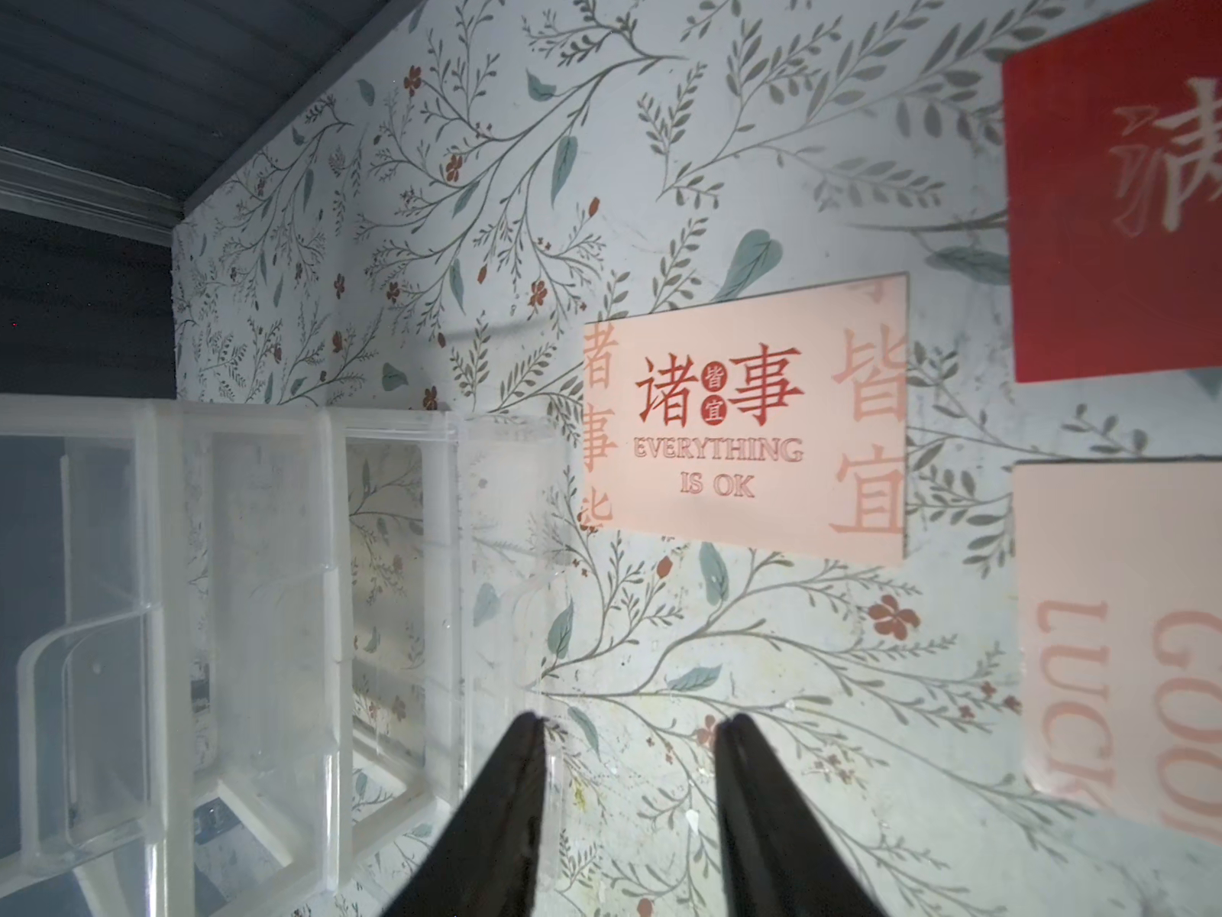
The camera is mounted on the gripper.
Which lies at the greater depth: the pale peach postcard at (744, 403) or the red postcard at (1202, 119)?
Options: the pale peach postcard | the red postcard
the pale peach postcard
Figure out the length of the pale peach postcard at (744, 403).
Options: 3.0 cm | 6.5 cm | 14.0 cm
14.0 cm
